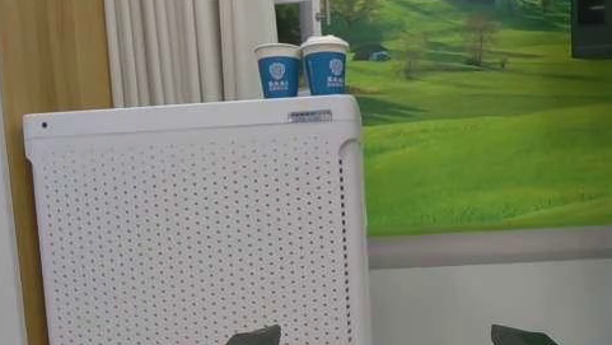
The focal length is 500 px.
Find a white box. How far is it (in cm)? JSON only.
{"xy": [195, 292], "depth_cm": 83.6}
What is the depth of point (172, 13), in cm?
114.0
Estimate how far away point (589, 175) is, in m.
1.25
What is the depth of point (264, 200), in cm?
81.6
